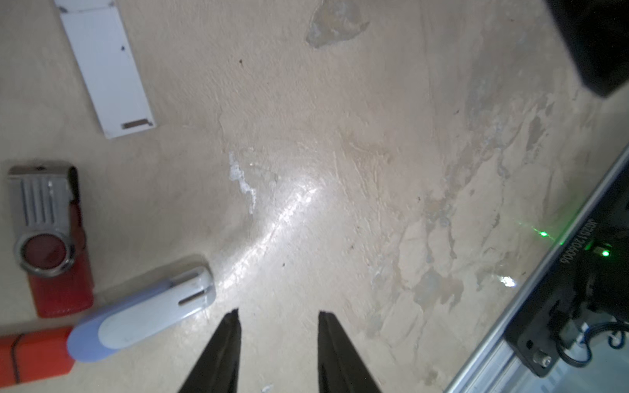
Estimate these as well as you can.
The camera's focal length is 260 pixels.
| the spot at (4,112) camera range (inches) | 2.9 |
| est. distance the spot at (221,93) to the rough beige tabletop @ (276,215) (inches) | 2.3 |
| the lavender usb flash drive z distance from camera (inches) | 4.1 |
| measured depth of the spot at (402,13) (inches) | 5.3 |
